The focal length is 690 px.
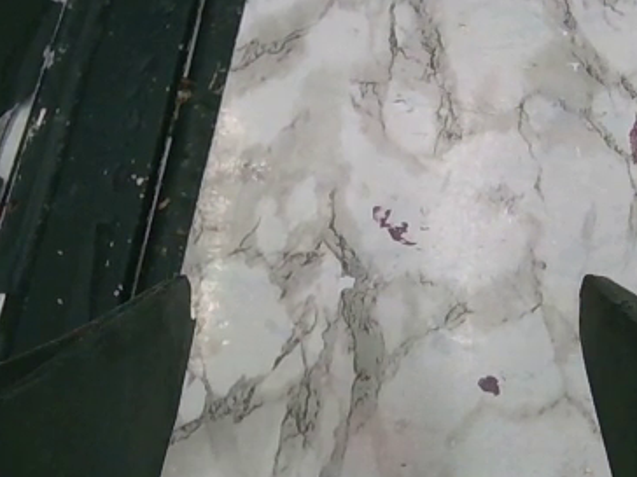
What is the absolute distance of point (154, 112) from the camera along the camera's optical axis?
0.341 meters

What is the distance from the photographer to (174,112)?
0.342 m

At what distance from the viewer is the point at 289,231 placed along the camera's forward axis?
1.039 ft

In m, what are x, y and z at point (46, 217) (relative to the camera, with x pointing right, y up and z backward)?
(-0.121, 0.010, -0.324)

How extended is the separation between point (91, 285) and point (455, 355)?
161 millimetres

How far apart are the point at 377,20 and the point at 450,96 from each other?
5.8 cm

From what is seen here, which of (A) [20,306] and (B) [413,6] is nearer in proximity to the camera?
(A) [20,306]

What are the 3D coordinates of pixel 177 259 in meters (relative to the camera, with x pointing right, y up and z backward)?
(-0.061, -0.009, -0.316)

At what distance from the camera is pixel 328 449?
0.937 ft

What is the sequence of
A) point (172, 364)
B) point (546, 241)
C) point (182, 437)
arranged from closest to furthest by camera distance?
1. point (172, 364)
2. point (182, 437)
3. point (546, 241)

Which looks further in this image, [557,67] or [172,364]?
[557,67]

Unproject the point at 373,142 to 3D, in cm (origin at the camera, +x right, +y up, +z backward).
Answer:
(2.7, 4.7, -32.9)

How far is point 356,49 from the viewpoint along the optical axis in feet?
1.139

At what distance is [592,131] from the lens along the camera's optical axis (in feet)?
1.074

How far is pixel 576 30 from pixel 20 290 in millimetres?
297

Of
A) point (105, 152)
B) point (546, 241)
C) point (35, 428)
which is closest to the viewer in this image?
point (35, 428)

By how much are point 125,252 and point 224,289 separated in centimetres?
4.9

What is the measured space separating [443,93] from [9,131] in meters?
0.206

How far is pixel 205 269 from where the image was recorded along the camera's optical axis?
1.026 feet

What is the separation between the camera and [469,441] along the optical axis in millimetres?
283

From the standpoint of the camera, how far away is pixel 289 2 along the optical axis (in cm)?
35.7

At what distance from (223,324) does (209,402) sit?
0.108 feet

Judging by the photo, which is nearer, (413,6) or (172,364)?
(172,364)
